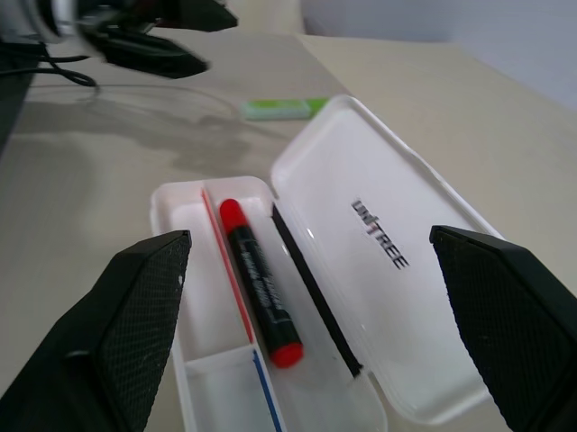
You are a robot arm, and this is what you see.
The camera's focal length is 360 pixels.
In OpenGL-style texture coordinates with v = 0 at the bottom of the image, which has the greater v, the lime-green marker near <283, 108> or the red marker near <283, 342>?
the lime-green marker
With only the camera's flash lighting them and equally reflective surfaces, which should I tell someone will look dimmer, the red marker near <283, 342> or the lime-green marker near <283, 108>?
the lime-green marker
